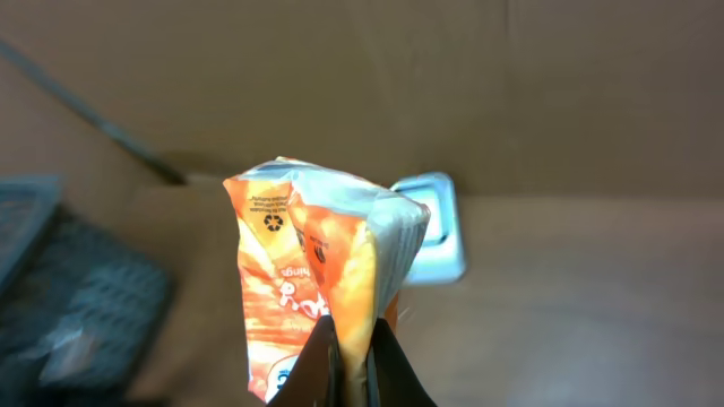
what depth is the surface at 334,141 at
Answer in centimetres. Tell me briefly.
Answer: 57 centimetres.
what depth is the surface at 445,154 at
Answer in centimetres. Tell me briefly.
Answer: 51 centimetres.
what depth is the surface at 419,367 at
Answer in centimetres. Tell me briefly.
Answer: 46 centimetres.
